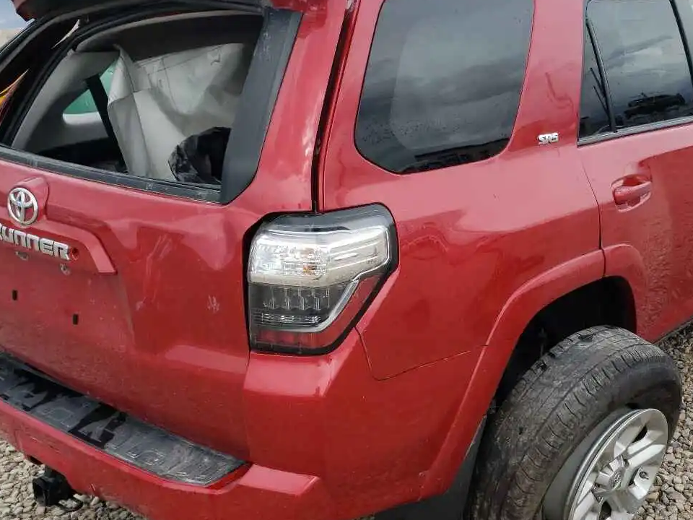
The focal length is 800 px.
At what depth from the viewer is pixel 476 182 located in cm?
202

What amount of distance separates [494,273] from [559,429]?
19.9 inches

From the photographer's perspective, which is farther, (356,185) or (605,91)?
(605,91)

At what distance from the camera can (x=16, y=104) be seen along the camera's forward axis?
2.90 m

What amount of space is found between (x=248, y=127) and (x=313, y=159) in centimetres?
17

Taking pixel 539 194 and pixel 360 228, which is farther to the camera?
pixel 539 194

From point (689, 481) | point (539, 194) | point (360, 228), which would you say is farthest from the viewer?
point (689, 481)

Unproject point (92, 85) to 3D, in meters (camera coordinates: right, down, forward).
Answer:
(-0.91, -0.63, 3.00)

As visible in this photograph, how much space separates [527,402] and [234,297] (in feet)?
2.98

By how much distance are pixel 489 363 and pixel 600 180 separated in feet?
2.31

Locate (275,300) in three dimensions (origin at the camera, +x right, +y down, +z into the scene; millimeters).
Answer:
(-152, 89, 1779)

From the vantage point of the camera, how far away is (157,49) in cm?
262

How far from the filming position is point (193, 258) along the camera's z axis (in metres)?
1.84

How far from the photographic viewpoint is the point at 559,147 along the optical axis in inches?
89.0

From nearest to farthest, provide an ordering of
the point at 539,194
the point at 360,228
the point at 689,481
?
1. the point at 360,228
2. the point at 539,194
3. the point at 689,481

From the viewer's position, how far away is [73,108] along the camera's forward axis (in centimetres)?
305

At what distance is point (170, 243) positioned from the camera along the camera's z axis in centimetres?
187

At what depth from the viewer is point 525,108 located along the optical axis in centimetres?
219

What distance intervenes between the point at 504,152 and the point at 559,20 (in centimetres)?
53

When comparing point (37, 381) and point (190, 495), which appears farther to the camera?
point (37, 381)

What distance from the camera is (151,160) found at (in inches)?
100.0

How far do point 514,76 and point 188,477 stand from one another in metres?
1.34

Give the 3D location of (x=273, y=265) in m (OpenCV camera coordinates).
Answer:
(-0.16, 0.01, 1.76)
